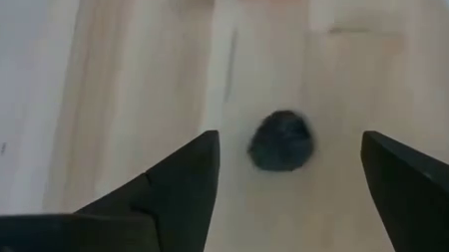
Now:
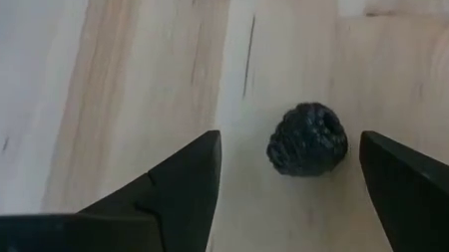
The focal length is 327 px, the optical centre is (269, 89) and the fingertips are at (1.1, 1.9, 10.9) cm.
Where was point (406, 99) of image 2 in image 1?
[364, 105]
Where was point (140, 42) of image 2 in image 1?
[130, 52]
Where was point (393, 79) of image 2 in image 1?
[354, 88]
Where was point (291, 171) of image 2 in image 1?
[269, 167]
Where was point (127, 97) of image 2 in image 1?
[120, 101]
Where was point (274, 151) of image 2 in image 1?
[255, 151]
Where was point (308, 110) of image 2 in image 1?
[283, 117]
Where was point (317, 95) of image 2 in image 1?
[291, 101]
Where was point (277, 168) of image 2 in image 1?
[257, 165]
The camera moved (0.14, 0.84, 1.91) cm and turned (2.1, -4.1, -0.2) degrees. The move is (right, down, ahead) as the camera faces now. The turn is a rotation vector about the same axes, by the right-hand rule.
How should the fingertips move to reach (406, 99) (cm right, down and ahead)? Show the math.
In image 1: (364, 105)
Lens distortion: small
Without the rotation = (364, 105) rotated by (-2.1, 4.1, 0.2) degrees = (390, 118)
Parallax in y = 118 − 99 = 19 px
Pixels from centre = 118 − 89 = 29 px
Depth = (focal length × move down − pixels from centre × move ahead) / parallax = (327 × 0.84 − 29 × 1.91) / 19 = (274.68 − 55.39) / 19 = 219.29 / 19 = 11.5 cm
Right of the camera = (x − centre x) × depth / focal length = (406 − 269) × 11.5 / 327 = 4.8 cm
Down from the camera = (y − centre y) × depth / focal length = (99 − 89) × 11.5 / 327 = 0.4 cm
Offset = (right, down, depth) − fingertips = (4.8, 0.4, 11.5) − (1.1, 1.9, 10.9) = (3.7, -1.5, 0.6) cm
Between the fingers? maybe
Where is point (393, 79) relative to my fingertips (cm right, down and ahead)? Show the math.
In image 1: (354, 88)
Lens distortion: small
Without the rotation = (354, 88) rotated by (-2.1, 4.1, 0.2) degrees = (380, 100)
Parallax in y = 100 − 79 = 21 px
Pixels from centre = 100 − 89 = 11 px
Depth = (focal length × move down − pixels from centre × move ahead) / parallax = (327 × 0.84 − 11 × 1.91) / 21 = (274.68 − 21.01) / 21 = 253.67 / 21 = 12.1 cm
Right of the camera = (x − centre x) × depth / focal length = (393 − 269) × 12.1 / 327 = 4.6 cm
Down from the camera = (y − centre y) × depth / focal length = (79 − 89) × 12.1 / 327 = -0.4 cm
Offset = (right, down, depth) − fingertips = (4.6, -0.4, 12.1) − (1.1, 1.9, 10.9) = (3.5, -2.3, 1.2) cm
Between the fingers? no
